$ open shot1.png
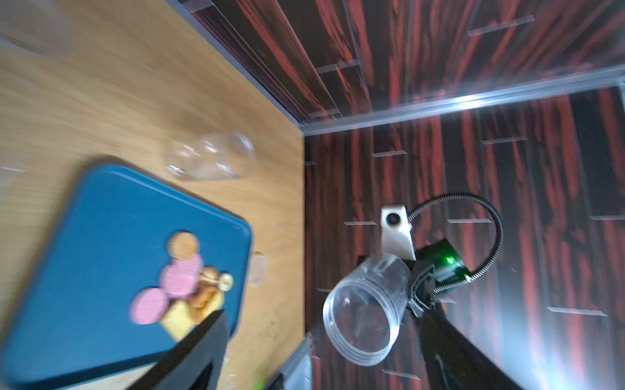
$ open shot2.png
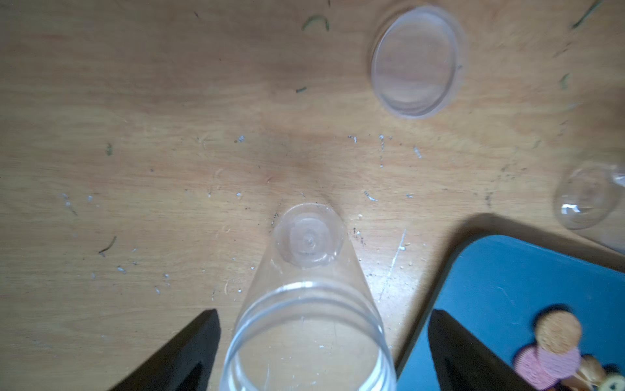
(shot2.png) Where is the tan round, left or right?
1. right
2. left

1

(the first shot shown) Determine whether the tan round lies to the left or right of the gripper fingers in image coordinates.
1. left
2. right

1

